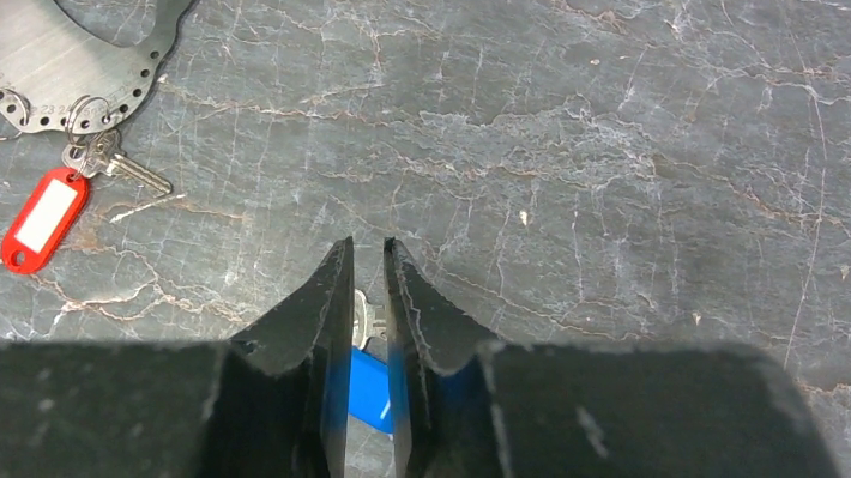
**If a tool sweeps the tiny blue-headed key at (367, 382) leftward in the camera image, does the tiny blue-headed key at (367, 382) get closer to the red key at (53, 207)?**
yes

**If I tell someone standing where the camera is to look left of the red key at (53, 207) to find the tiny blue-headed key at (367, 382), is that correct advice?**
no

